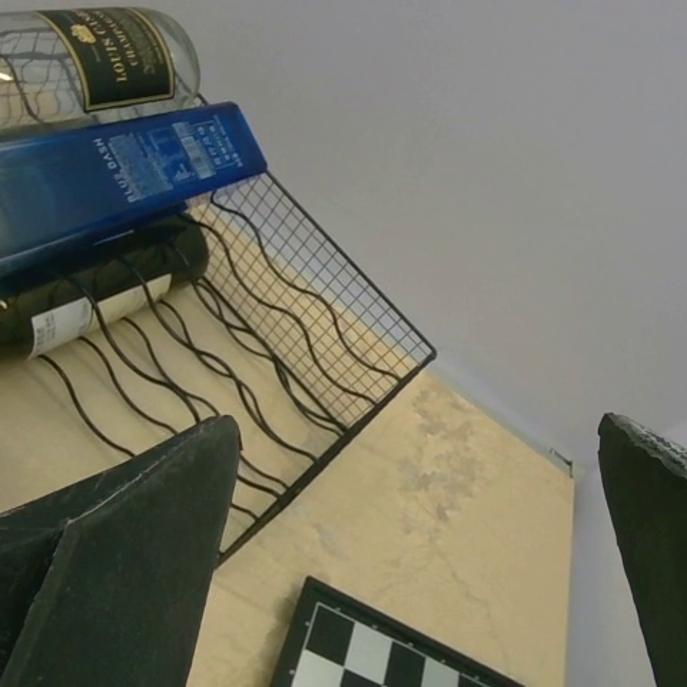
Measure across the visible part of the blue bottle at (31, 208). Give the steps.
Actual size ≈ 6.9 cm
Edge pixels: (19, 139), (40, 260)
Apparent size = √((40 − 19)² + (260 − 139)²) = 123 px
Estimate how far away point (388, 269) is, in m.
0.70
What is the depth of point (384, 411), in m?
0.66
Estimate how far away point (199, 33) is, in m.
0.59
